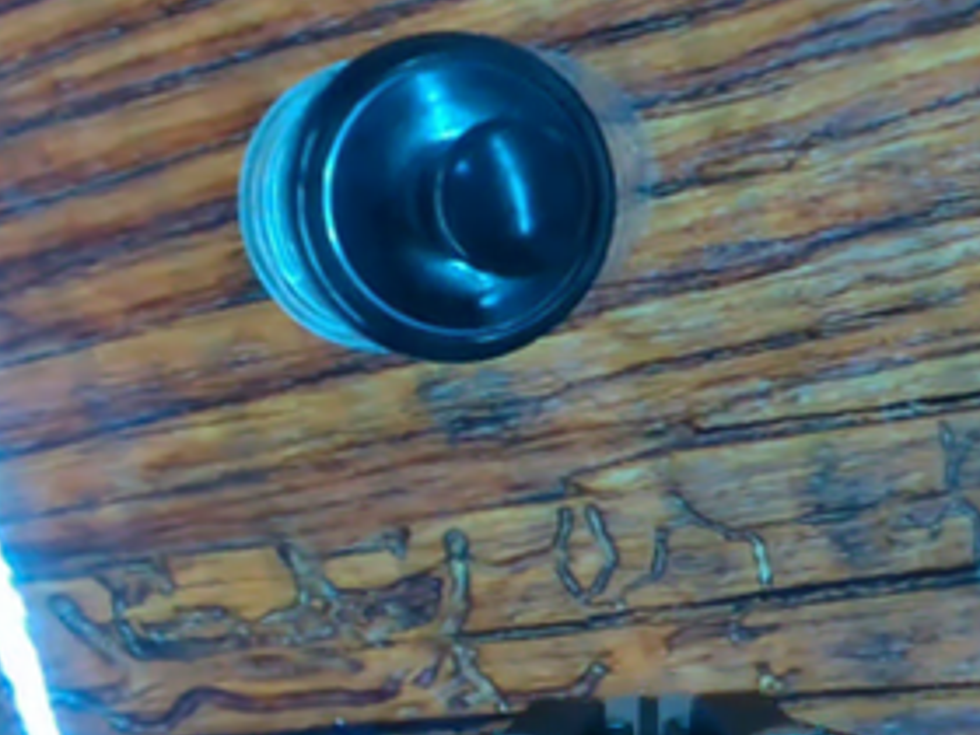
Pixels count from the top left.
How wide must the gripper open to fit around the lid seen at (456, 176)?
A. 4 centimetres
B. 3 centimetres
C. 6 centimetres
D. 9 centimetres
C. 6 centimetres
